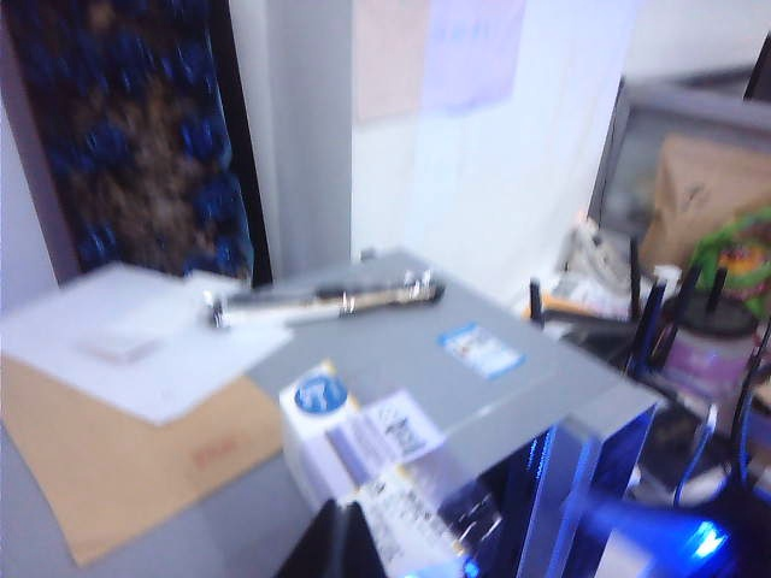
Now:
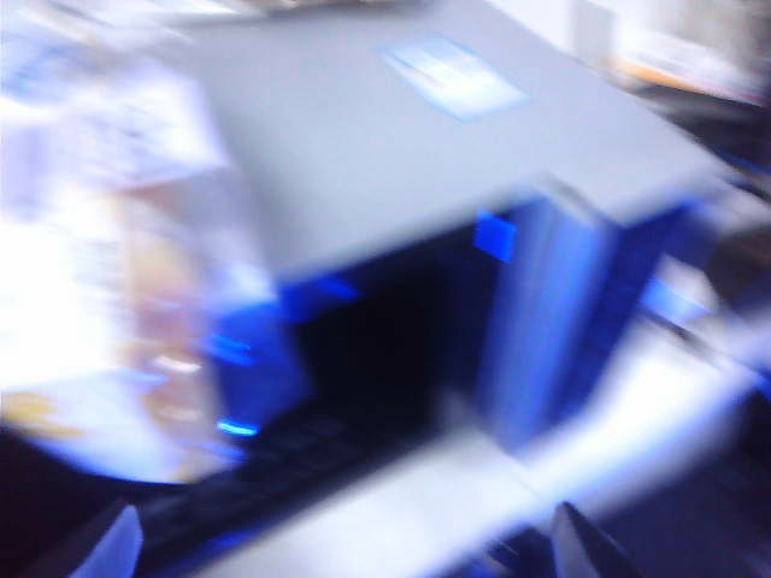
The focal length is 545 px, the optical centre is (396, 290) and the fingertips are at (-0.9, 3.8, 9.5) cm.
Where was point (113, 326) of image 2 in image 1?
[440, 535]
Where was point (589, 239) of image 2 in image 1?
[588, 450]
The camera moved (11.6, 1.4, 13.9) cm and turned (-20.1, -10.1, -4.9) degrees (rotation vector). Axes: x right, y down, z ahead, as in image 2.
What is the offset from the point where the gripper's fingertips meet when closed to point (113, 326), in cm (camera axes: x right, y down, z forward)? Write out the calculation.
Match in image 1: (440, 535)
Lens distortion: small
With the camera's turn undone = (440, 535) rotated by (20.1, 10.1, 4.9) degrees = (519, 339)
Parallax in x = 519 - 113 = 406 px
Pixels from centre = 519 - 396 = 123 px
Depth = (focal length * move right - pixels from centre * move ahead) / parallax = (545 * 11.6 - 123 * 13.9) / 406 = (6322 - 1709.7) / 406 = 4612.3 / 406 = 11.4 cm
Right of the camera = (x - centre x) * depth / focal length = (113 - 396) * 11.4 / 545 = -5.9 cm
Down from the camera = (y - centre y) * depth / focal length = (326 - 290) * 11.4 / 545 = 0.8 cm
Offset = (right, down, depth) - fingertips = (-5.9, 0.8, 11.4) - (-0.9, 3.8, 9.5) = (-5.0, -3.0, 1.9) cm
Between the fingers? no
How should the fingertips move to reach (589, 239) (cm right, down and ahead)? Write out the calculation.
Match in image 1: (588, 450)
Lens distortion: small
With the camera's turn undone = (588, 450) rotated by (20.1, 10.1, 4.9) degrees = (686, 279)
Parallax in x = 686 - 589 = 97 px
Pixels from centre = 686 - 396 = 290 px
Depth = (focal length * move right - pixels from centre * move ahead) / parallax = (545 * 11.6 - 290 * 13.9) / 97 = (6322 - 4031) / 97 = 2291 / 97 = 23.6 cm
Right of the camera = (x - centre x) * depth / focal length = (589 - 396) * 23.6 / 545 = 8.4 cm
Down from the camera = (y - centre y) * depth / focal length = (239 - 290) * 23.6 / 545 = -2.2 cm
Offset = (right, down, depth) - fingertips = (8.4, -2.2, 23.6) - (-0.9, 3.8, 9.5) = (9.3, -6.0, 14.1) cm
Between the fingers? no
